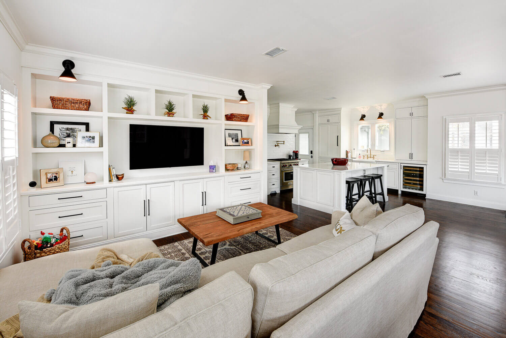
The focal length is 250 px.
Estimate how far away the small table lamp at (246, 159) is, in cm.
485.2
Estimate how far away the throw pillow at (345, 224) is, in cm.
218.6
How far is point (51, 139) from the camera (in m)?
2.971
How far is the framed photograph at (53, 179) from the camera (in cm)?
301.4
